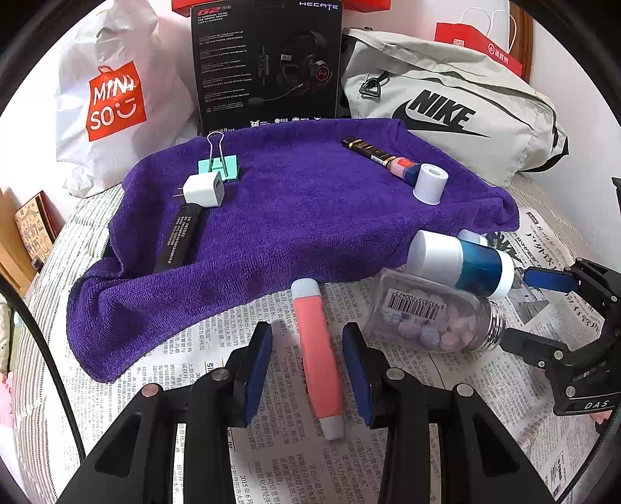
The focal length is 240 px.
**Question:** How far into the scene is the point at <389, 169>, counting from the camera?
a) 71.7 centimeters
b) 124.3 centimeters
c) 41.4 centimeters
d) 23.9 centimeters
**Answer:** d)

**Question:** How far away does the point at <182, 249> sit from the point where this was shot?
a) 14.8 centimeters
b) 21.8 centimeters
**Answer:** a)

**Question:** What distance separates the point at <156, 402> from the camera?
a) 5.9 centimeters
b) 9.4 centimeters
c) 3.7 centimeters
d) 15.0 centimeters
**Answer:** a)

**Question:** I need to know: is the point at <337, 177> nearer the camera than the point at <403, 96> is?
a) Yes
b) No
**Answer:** a)

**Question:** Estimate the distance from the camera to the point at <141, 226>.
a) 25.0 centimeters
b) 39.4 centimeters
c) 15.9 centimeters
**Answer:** c)

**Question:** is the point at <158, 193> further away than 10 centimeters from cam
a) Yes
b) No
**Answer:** a)

